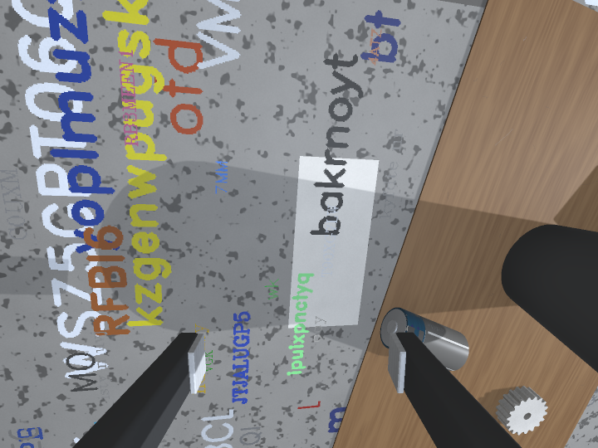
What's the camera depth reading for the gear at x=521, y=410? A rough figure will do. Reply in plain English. The camera is 0.26m from the gear at x=521, y=410.
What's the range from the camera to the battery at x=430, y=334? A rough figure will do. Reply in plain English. That's 0.21m.
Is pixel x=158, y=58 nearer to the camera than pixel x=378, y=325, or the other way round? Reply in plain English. Going with pixel x=158, y=58.
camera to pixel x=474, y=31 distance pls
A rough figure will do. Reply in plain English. About 0.18m from the camera.
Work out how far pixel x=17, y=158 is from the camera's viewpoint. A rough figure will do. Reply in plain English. Somewhere near 0.16m.
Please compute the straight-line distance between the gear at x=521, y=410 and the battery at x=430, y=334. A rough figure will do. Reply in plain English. Roughly 0.13m in a straight line.
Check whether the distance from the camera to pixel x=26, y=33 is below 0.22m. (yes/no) yes
